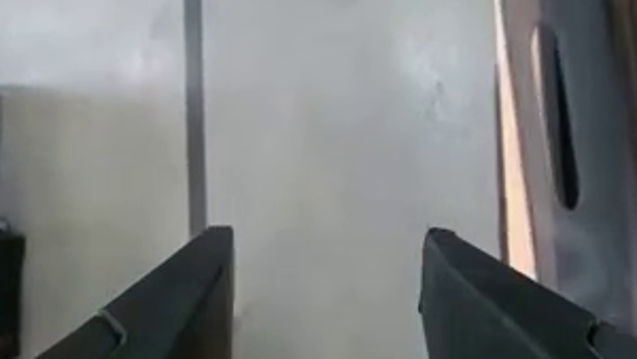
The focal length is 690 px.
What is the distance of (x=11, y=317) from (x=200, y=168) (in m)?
1.18

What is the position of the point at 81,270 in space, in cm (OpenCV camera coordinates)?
(-77.7, 29.7, 222.5)

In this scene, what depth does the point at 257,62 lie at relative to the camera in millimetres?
1654

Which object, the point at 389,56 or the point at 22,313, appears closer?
the point at 389,56

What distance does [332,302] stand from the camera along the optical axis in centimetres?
150.2

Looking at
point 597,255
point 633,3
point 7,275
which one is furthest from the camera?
point 7,275

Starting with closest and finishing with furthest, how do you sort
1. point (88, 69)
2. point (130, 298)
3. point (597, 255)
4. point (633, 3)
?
point (130, 298), point (597, 255), point (633, 3), point (88, 69)

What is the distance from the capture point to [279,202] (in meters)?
1.61

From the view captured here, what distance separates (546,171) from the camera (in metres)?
0.21

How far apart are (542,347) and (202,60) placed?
178.8 centimetres

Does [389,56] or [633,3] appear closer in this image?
[633,3]

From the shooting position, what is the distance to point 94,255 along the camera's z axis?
2.16m

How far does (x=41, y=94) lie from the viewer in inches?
95.66

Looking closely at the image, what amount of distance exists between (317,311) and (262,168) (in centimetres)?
35.9

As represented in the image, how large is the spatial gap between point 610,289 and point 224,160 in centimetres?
155.1

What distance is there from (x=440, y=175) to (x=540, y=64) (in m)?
1.12

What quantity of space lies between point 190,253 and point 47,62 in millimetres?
2530

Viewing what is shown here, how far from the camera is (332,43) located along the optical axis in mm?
1495

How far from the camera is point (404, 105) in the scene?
1.37 meters

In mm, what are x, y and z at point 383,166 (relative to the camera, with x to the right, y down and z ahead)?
(128, -28, 1406)

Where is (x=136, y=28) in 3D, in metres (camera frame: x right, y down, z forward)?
(-0.546, -0.452, 2.013)

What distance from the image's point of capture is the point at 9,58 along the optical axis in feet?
8.58

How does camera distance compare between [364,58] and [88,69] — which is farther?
[88,69]
